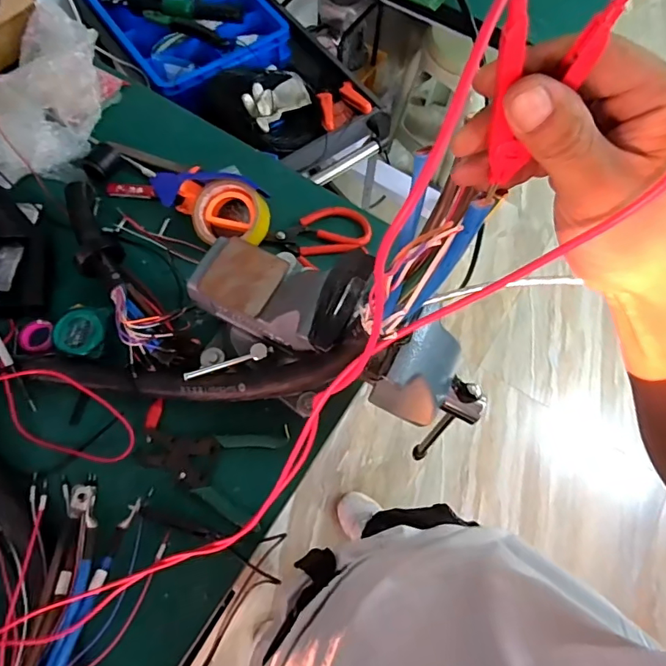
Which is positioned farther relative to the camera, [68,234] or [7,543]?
[68,234]

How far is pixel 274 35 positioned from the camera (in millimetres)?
939

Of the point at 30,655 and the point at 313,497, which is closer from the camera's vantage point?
the point at 30,655

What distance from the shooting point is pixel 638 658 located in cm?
22.6

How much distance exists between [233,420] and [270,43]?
2.470 ft

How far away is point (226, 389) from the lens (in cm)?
53.2

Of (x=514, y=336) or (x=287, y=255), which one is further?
(x=514, y=336)

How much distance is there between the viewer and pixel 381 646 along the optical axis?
30.6cm

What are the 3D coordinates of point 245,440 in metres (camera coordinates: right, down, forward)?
(-0.104, 0.127, 0.585)

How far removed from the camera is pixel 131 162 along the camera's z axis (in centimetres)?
70.3

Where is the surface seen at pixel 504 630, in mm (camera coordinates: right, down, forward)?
(89, 155, 263)

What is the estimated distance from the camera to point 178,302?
0.639 m

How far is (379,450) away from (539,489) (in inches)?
18.08

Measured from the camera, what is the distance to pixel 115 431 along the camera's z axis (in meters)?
0.578

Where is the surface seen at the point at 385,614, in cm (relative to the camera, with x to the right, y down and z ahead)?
(3.4, 18.4, 32.9)

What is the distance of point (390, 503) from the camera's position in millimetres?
1360

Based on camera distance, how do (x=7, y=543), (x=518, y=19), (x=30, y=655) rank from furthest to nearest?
1. (x=7, y=543)
2. (x=30, y=655)
3. (x=518, y=19)

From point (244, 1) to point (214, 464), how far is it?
3.139 feet

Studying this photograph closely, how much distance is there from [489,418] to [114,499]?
3.729 feet

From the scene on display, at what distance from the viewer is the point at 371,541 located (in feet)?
1.646

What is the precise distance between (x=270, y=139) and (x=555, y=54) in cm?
78.4

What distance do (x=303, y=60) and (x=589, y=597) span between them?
101.8cm

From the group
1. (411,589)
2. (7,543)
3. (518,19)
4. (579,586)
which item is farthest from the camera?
(7,543)
